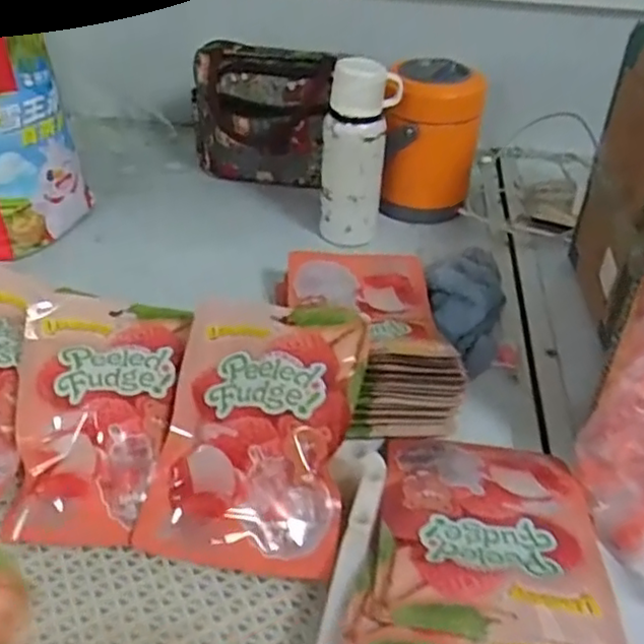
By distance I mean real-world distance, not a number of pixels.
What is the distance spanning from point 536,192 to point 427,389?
1.887 ft

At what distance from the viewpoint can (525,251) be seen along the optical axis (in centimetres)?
92.7

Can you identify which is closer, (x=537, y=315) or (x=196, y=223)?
(x=537, y=315)

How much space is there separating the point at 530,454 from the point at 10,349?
1.574ft

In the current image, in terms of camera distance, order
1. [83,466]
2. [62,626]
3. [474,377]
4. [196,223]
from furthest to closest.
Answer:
[196,223]
[474,377]
[83,466]
[62,626]

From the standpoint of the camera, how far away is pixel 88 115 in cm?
120.1

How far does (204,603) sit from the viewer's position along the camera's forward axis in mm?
483

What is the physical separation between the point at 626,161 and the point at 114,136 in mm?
862

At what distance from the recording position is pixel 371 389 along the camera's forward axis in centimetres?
61.3

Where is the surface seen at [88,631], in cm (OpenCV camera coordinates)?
(-16.1, 21.4, 46.6)

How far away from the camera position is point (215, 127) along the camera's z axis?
3.330ft

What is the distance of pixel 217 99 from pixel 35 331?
0.532 metres

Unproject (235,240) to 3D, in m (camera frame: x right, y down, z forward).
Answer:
(-0.120, -0.113, 0.931)

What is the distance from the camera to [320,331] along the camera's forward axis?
1.881ft

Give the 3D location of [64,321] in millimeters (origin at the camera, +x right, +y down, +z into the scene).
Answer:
(-227, 0, 594)

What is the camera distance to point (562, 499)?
0.547m

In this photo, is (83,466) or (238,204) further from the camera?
(238,204)

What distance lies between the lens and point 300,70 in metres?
0.982

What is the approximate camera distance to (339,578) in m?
0.464

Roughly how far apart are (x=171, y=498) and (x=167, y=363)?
0.122m

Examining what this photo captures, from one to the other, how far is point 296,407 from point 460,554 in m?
0.163

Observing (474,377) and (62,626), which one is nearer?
(62,626)

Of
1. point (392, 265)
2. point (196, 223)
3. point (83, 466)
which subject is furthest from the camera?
point (196, 223)
